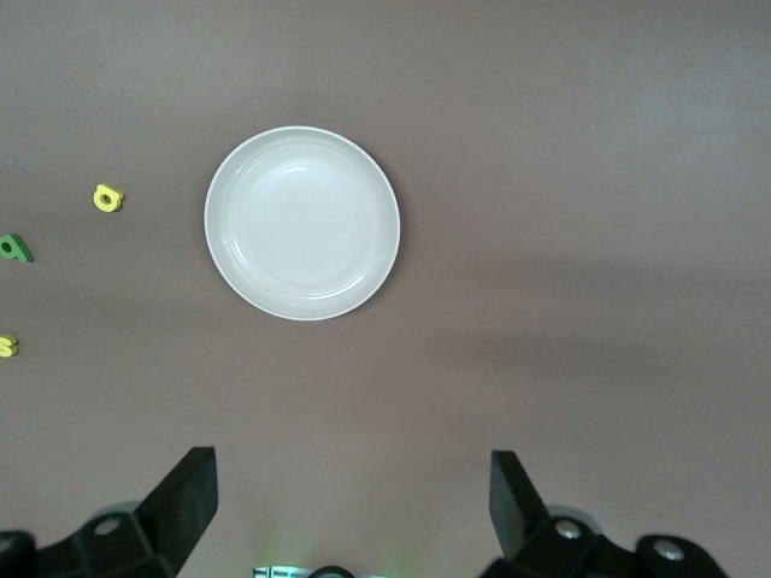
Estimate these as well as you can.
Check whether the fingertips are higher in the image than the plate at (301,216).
no
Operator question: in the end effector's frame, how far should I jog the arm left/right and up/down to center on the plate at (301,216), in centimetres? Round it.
left 8 centimetres, then up 10 centimetres
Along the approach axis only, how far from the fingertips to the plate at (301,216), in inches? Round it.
13 inches
